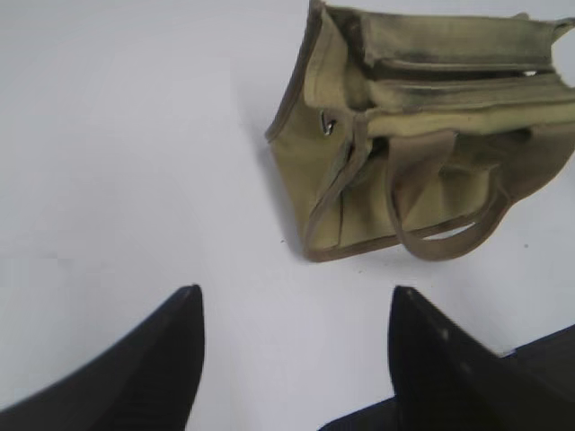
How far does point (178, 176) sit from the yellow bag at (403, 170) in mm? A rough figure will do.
217 millimeters.
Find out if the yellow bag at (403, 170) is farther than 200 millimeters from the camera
Yes.
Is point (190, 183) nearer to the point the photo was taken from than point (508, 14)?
Yes.
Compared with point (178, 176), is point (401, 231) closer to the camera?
Yes.
